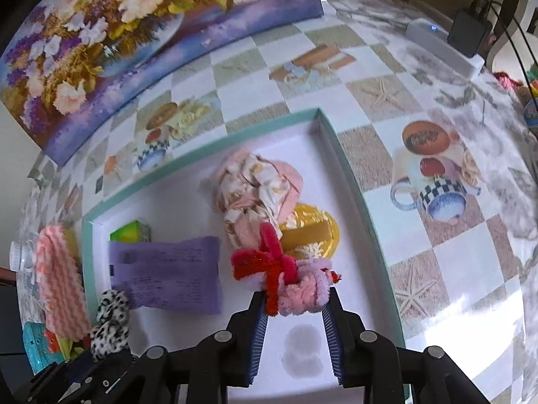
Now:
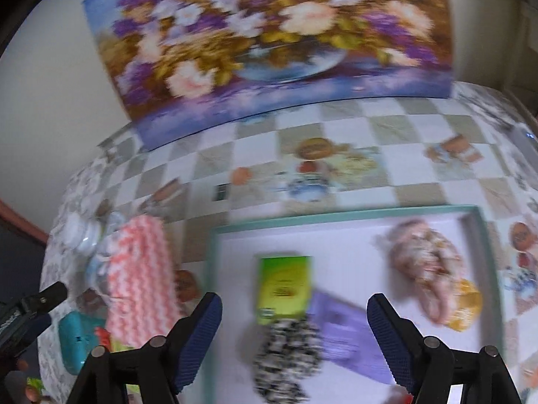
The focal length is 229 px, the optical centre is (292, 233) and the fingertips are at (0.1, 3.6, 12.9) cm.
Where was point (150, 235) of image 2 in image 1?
[54, 239]
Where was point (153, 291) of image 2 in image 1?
[64, 285]
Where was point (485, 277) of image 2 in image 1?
[351, 199]
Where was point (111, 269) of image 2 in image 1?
[37, 277]
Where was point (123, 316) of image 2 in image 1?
[52, 313]
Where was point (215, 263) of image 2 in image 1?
[89, 249]
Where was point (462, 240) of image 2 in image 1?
[315, 158]
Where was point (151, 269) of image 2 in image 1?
[61, 268]
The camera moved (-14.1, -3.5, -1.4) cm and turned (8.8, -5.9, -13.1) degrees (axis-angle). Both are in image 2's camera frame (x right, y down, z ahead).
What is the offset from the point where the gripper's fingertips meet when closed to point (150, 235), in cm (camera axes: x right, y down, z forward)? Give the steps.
Same point in image 1: (54, 239)
Lens distortion: too large to triangulate
Depth by eye ≈ 23.4 cm
Right of the camera ≈ -16.8 cm
Down from the camera ≈ 0.2 cm
From the fingertips = (right, down, depth) - fingertips = (-16.8, 0.2, 23.4) - (0.1, 3.6, 12.9) = (-16.9, -3.4, 10.5) cm
Would closing now pinch that exact spot? no
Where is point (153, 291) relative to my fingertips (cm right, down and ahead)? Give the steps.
Same point in image 1: (64, 285)
Lens distortion: too large to triangulate
Depth by eye ≈ 22.4 cm
Right of the camera ≈ -16.1 cm
Down from the camera ≈ 6.7 cm
From the fingertips = (right, down, depth) - fingertips = (-16.1, 6.7, 22.4) - (0.1, 3.6, 12.9) = (-16.2, 3.1, 9.5) cm
Would closing now pinch that exact spot? no
